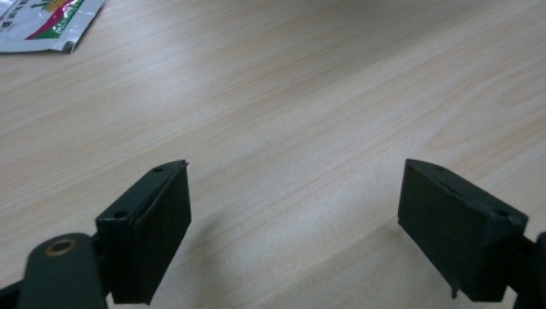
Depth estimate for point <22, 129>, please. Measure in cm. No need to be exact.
15 cm
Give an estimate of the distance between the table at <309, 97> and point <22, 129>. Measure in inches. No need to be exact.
6 in
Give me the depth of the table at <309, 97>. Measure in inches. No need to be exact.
6 in
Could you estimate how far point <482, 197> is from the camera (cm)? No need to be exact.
7 cm
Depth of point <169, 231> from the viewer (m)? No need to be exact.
0.08 m
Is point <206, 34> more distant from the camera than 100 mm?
Yes
